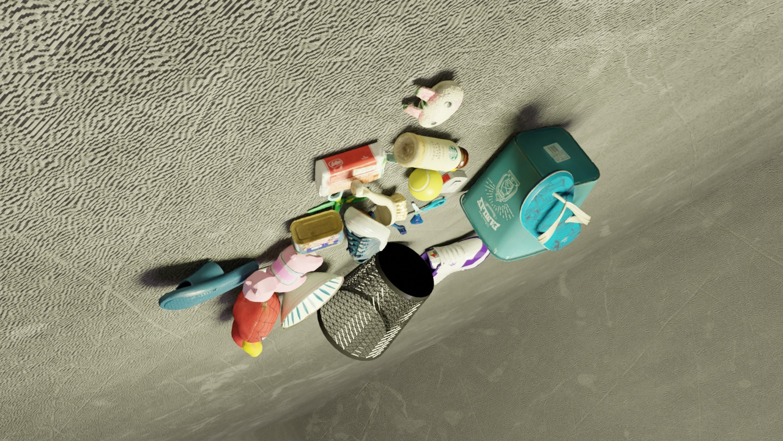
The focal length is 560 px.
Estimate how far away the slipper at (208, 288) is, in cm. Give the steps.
Edges: (162, 308), (255, 261)
Actual size parallel to the image plane ~ 19.5 cm
Apparent size = sqrt((255 - 162)**2 + (308 - 261)**2) = 104 px
Depth = focal length * actual size / apparent size = 560 * 19.5 / 104 = 105.0 cm
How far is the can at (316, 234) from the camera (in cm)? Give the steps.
Edges: (291, 239), (343, 224)
Actual size parallel to the image plane ~ 10.1 cm
Apparent size = sqrt((343 - 291)**2 + (239 - 224)**2) = 54 px
Depth = focal length * actual size / apparent size = 560 * 10.1 / 54 = 104.7 cm
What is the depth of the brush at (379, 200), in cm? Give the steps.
Edges: (351, 193), (407, 212)
Actual size parallel to the image plane ~ 10.6 cm
Apparent size = sqrt((407 - 351)**2 + (212 - 193)**2) = 59 px
Depth = focal length * actual size / apparent size = 560 * 10.6 / 59 = 100.6 cm
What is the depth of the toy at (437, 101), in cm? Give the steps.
Edges: (456, 82), (419, 124)
Actual size parallel to the image plane ~ 8.5 cm
Apparent size = sqrt((456 - 419)**2 + (124 - 82)**2) = 56 px
Depth = focal length * actual size / apparent size = 560 * 8.5 / 56 = 85.0 cm
